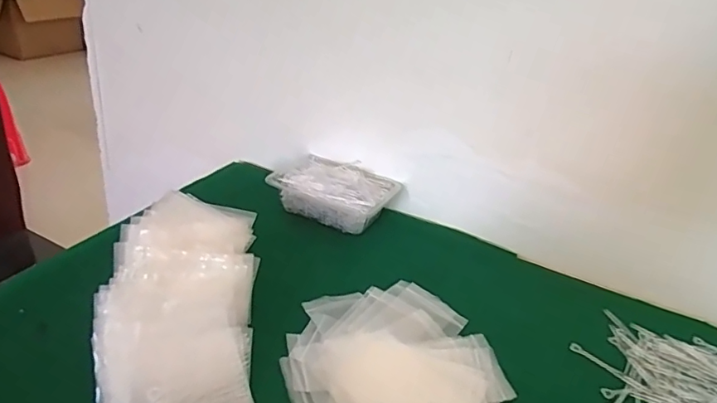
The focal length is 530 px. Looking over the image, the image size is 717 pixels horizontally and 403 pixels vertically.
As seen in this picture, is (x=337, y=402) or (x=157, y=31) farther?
(x=157, y=31)

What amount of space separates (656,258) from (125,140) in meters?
0.930

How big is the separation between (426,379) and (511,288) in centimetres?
21.5

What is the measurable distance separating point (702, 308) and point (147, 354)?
652 mm

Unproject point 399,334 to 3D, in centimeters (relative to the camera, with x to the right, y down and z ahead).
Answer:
(4.5, 14.7, 59.2)

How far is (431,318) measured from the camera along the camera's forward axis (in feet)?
2.035

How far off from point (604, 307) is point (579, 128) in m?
0.235

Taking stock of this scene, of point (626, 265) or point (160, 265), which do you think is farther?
point (626, 265)

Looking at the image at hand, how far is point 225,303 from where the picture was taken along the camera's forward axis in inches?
20.77

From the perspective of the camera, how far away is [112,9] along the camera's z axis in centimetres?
92.8

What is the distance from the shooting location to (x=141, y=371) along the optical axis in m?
0.467

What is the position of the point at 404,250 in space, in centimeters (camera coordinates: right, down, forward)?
(6.2, 6.8, 73.5)

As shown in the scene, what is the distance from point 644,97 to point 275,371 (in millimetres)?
553

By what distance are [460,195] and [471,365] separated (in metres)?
0.304

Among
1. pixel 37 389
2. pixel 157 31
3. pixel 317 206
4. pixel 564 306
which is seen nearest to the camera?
pixel 37 389

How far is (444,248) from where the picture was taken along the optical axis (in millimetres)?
749

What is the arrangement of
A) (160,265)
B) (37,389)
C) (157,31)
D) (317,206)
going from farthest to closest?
(157,31)
(317,206)
(160,265)
(37,389)

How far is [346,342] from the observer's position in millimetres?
571

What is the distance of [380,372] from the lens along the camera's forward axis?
1.777ft

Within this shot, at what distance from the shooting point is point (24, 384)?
465 millimetres

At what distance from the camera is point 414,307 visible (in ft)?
2.067

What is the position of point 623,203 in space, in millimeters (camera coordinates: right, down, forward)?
(345, 3, 707)

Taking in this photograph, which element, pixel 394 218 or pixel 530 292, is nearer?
pixel 530 292
